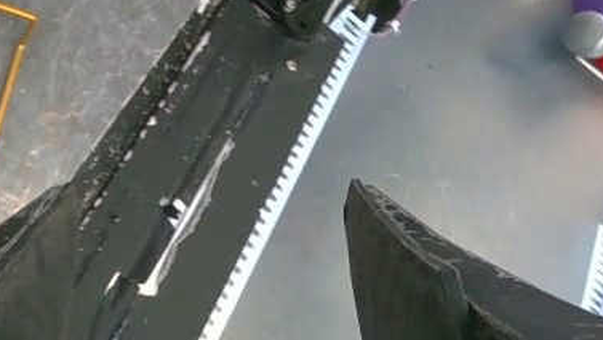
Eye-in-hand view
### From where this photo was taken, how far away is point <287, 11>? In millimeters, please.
Roughly 586 millimeters

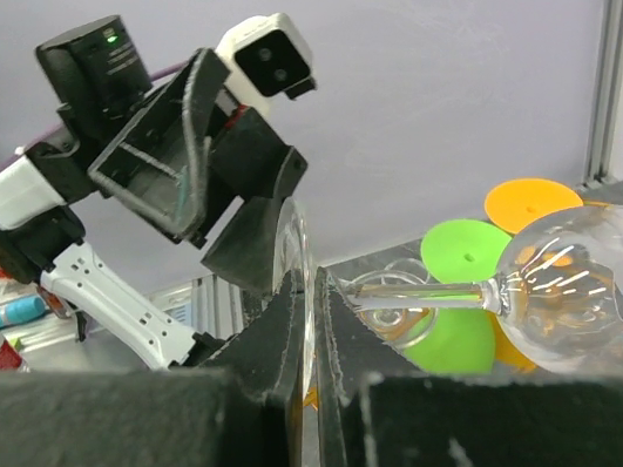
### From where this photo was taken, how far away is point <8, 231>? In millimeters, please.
Roughly 568 millimeters

